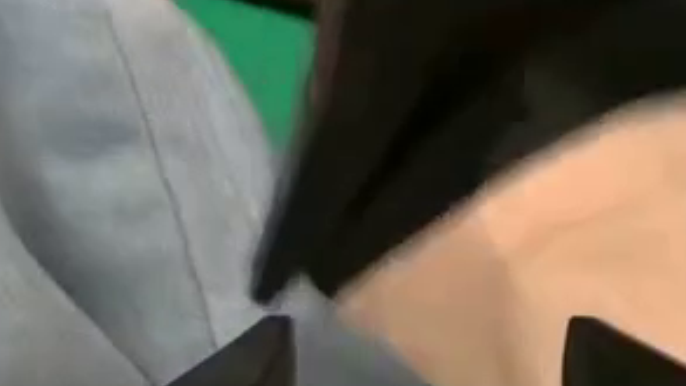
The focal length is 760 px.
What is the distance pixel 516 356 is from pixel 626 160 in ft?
0.480

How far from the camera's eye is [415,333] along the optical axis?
33.3 cm

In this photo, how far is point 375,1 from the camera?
9.6 centimetres

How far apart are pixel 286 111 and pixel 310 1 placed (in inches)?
4.69

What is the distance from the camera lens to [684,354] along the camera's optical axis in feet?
1.089

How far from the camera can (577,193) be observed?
39.5 centimetres

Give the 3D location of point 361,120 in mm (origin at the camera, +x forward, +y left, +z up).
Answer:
(110, -3, 10)

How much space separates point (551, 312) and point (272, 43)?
0.277 meters

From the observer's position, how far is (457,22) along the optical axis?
0.319 ft

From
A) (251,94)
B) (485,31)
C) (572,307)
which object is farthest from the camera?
(251,94)

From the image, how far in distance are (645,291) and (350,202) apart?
276mm

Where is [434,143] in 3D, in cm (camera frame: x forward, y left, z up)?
(11.2, -1.3, 0.7)

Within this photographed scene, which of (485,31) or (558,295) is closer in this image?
(485,31)

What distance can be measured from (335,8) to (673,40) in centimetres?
4.2

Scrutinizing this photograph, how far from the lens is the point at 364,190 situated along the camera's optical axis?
0.121 meters

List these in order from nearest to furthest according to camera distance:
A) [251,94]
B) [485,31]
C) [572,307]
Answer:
1. [485,31]
2. [572,307]
3. [251,94]

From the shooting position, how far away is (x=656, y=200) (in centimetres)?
39.2

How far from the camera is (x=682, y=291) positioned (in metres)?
0.356

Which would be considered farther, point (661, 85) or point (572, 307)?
point (572, 307)

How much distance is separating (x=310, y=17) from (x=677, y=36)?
47.0 cm

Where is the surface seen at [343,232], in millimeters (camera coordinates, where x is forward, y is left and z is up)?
(127, 0, -7)

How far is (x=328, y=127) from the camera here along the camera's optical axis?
11.1cm
